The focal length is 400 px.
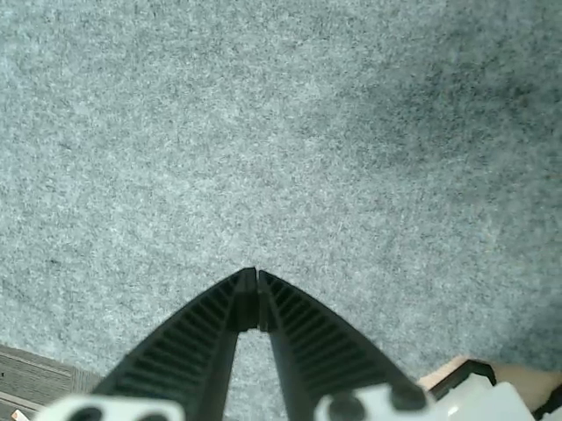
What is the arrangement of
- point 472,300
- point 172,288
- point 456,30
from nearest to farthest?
point 456,30, point 472,300, point 172,288

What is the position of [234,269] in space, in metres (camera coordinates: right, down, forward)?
(-0.029, 0.038, 0.255)

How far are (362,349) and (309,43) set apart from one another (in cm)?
18.1

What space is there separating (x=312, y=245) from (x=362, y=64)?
10.7 cm

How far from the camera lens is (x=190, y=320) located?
3.96 inches

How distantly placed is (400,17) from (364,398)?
7.78 inches

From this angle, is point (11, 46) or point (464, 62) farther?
point (11, 46)

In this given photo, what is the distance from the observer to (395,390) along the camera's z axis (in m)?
0.073

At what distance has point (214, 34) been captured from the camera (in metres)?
0.226

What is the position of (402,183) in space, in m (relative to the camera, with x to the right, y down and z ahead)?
(0.070, -0.016, 0.225)

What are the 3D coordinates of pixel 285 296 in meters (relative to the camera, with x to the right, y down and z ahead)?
(0.002, 0.024, 0.114)

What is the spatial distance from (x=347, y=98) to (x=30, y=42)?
20.0 cm

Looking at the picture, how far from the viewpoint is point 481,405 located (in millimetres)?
235

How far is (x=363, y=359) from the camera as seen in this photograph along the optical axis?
0.083 meters

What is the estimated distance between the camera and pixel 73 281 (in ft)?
0.914

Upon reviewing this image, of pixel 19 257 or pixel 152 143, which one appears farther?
pixel 19 257

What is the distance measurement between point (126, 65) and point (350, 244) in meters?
0.173

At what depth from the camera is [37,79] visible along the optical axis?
9.92 inches

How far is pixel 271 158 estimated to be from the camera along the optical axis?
23.5cm

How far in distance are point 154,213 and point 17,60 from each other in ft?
0.428

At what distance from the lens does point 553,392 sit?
9.34 inches

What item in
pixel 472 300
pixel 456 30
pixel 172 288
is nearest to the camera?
pixel 456 30

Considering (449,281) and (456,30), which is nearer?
(456,30)
